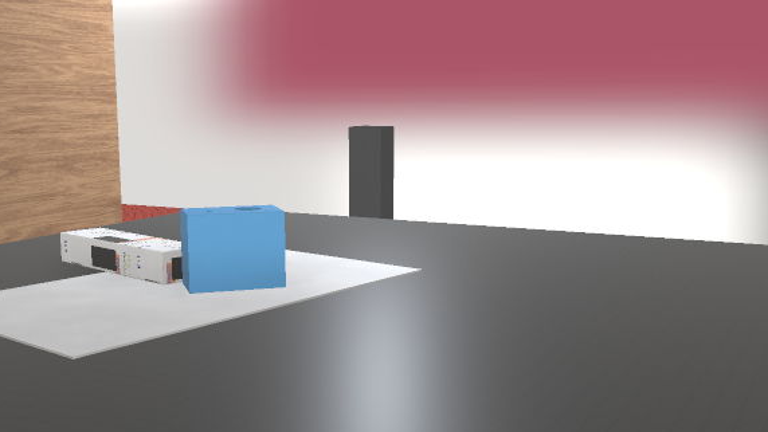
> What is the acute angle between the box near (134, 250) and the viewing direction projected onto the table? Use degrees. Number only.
49
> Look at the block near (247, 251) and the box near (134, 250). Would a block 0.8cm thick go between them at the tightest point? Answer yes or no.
No
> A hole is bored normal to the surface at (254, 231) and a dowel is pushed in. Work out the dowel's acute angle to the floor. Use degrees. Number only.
0
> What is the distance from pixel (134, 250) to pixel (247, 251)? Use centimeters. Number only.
10.7
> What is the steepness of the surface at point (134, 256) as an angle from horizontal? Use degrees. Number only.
90
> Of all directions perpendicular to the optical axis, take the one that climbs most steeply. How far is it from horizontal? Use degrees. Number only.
82
